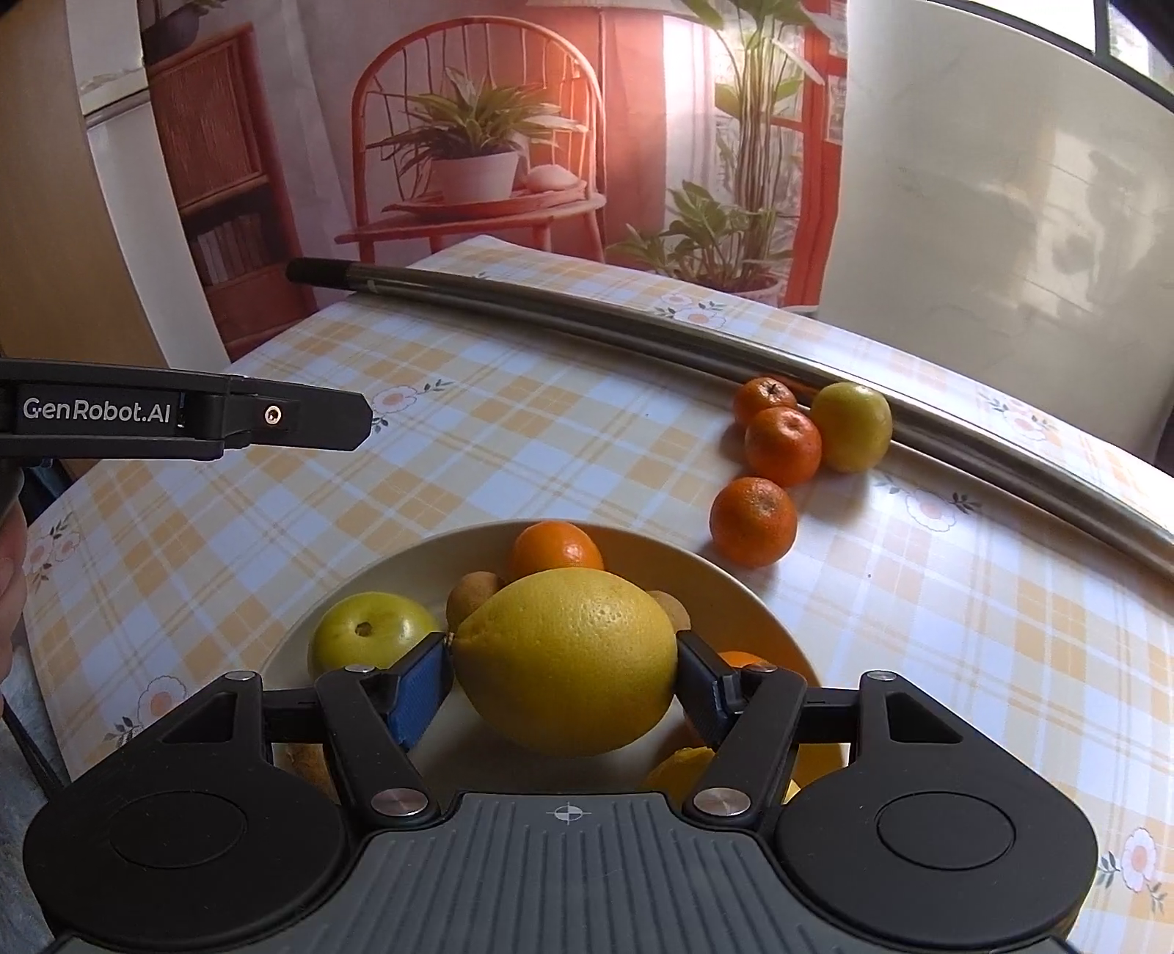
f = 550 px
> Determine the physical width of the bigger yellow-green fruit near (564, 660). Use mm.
roughly 50 millimetres
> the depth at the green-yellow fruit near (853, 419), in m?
roughly 0.238 metres
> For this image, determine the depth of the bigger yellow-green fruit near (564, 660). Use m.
roughly 0.117 metres
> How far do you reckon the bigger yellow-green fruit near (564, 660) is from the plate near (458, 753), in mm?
roughly 83 millimetres
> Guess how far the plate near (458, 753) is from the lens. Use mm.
roughly 173 millimetres
